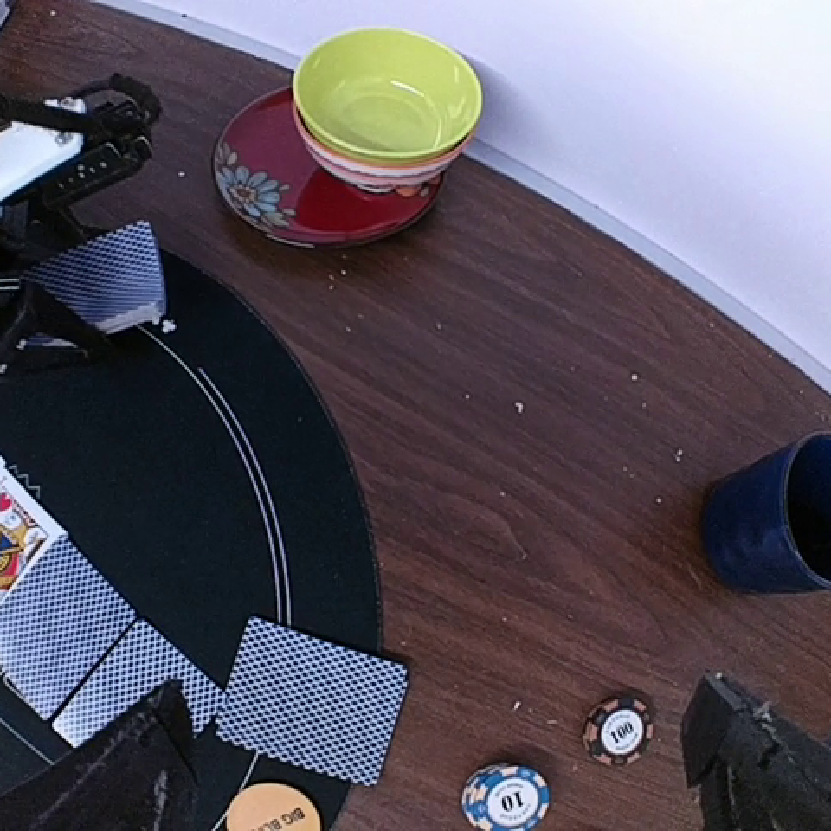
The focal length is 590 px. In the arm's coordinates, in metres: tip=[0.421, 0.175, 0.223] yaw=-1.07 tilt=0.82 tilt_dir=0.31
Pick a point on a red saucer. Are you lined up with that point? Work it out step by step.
Red saucer: pixel (272, 182)
Going straight down, the gripper lands at: (366, 667)
Error right in the picture ≈ -0.074 m
Error up in the picture ≈ 0.297 m
Picture right, in the arm's axes = (cos(yaw), sin(yaw)) = (cos(-1.07), sin(-1.07)) = (0.480, -0.877)
Picture up, in the arm's axes = (-sin(yaw), cos(yaw)) = (0.877, 0.480)
Move = error right × picture right + error up × picture up = -0.074 × (0.480, -0.877) + 0.297 × (0.877, 0.480) = (0.225, 0.207) m
New position = tip + move = (0.421, 0.175) + (0.225, 0.207) = (0.646, 0.382) m
Length of the move = √(0.225² + 0.207²) = 0.306 m
Lined up (within 0.02 m)? 0.306 ≥ 0.02, so no
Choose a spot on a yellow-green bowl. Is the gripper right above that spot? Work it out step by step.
Yellow-green bowl: pixel (383, 94)
Going straight down, the gripper lands at: (366, 667)
Error right in the picture ≈ -0.006 m (measured parallel to the ground, though from here the point appears right of the landing spot)
Error up in the picture ≈ 0.342 m
Picture right, in the arm's axes = (cos(yaw), sin(yaw)) = (cos(-1.07), sin(-1.07)) = (0.480, -0.877)
Picture up, in the arm's axes = (-sin(yaw), cos(yaw)) = (0.877, 0.480)
Move = error right × picture right + error up × picture up = -0.006 × (0.480, -0.877) + 0.342 × (0.877, 0.480) = (0.297, 0.169) m
New position = tip + move = (0.421, 0.175) + (0.297, 0.169) = (0.718, 0.344) m
Length of the move = √(0.297² + 0.169²) = 0.342 m
Lined up (within 0.02 m)? 0.342 ≥ 0.02, so no
